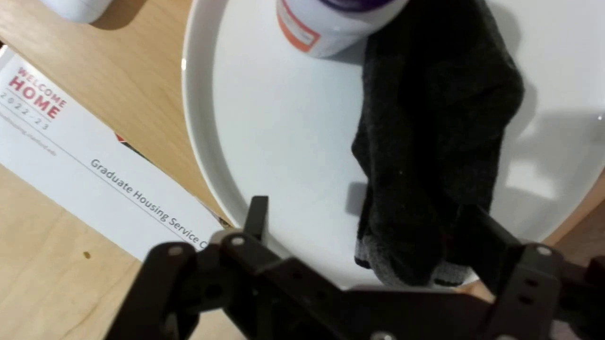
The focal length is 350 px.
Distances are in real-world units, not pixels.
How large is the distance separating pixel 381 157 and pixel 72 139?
212 millimetres

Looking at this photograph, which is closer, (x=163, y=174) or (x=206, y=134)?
(x=206, y=134)

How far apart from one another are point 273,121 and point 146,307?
13.8 cm

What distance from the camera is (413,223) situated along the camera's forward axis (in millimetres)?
160

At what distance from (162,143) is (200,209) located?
0.215 ft

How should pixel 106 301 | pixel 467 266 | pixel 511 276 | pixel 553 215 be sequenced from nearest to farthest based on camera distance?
pixel 511 276
pixel 467 266
pixel 553 215
pixel 106 301

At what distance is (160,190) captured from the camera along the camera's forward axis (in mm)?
254

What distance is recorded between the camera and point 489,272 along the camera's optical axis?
13.4 centimetres

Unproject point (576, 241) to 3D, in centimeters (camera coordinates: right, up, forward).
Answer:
(23.3, -6.0, 29.6)

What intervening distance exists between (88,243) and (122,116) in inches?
4.48

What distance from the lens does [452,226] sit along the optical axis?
0.543ft

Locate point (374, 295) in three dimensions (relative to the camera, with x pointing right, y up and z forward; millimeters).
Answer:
(19, -33, 93)

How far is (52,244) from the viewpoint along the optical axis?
0.848 feet

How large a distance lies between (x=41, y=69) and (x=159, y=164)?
0.083 m

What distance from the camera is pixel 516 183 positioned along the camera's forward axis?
226mm

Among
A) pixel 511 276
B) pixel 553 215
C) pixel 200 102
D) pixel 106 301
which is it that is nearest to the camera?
pixel 511 276

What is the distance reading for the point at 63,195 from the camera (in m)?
0.250

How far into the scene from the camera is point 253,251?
0.359 ft

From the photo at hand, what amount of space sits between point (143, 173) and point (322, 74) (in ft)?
0.483

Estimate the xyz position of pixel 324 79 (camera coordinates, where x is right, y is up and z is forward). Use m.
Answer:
(0.012, 0.054, 0.201)

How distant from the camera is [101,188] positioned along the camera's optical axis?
0.823ft

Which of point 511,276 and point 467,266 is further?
point 467,266

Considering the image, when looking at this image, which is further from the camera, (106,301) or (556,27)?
(106,301)
